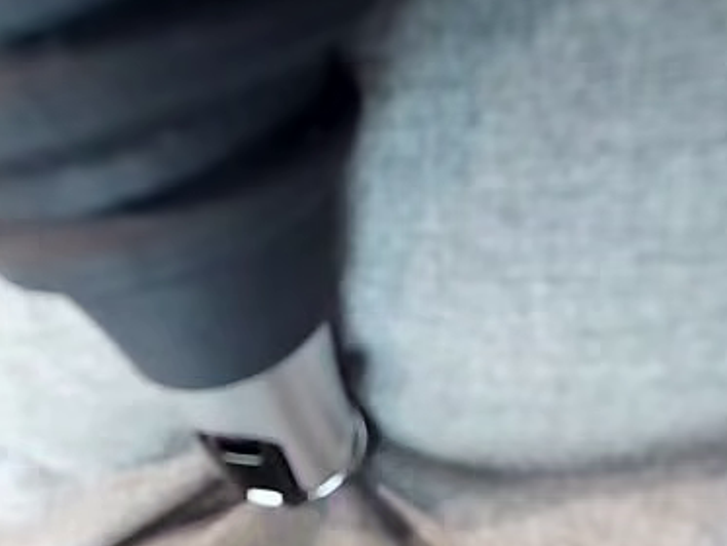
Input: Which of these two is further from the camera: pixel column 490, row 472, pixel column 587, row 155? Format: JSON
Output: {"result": "pixel column 490, row 472"}
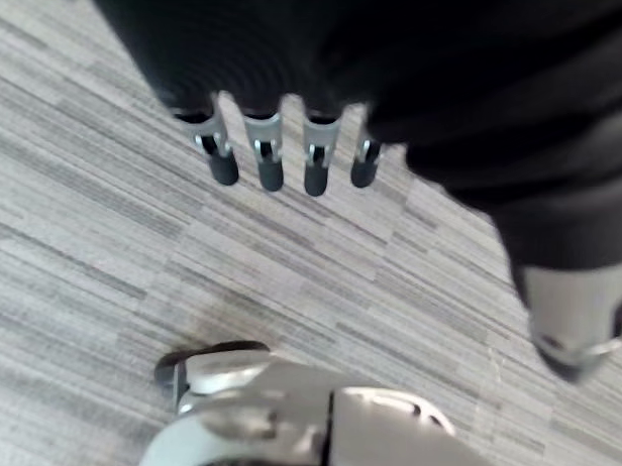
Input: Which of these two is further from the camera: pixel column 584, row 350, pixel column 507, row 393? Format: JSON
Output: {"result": "pixel column 507, row 393"}
